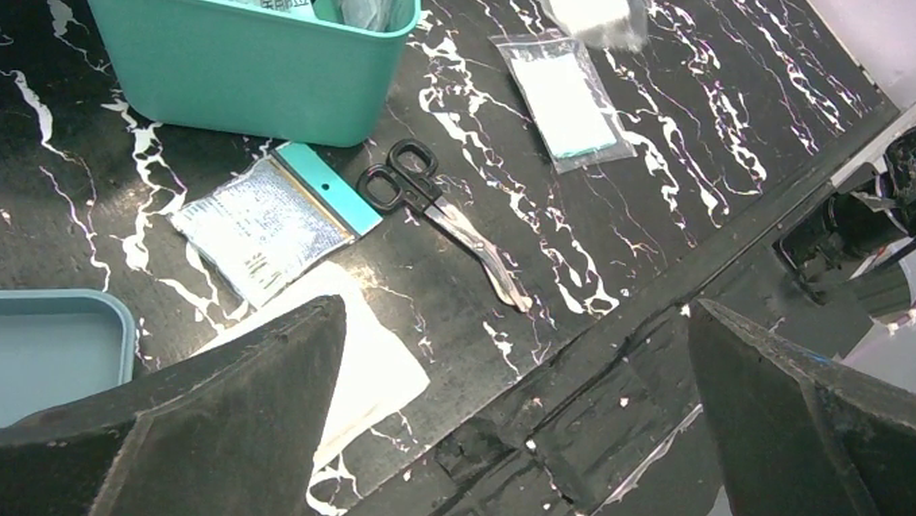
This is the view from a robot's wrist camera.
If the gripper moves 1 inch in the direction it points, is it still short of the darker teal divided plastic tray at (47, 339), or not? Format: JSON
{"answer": true}
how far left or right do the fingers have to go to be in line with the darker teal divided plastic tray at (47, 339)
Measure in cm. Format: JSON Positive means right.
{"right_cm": -23.7}
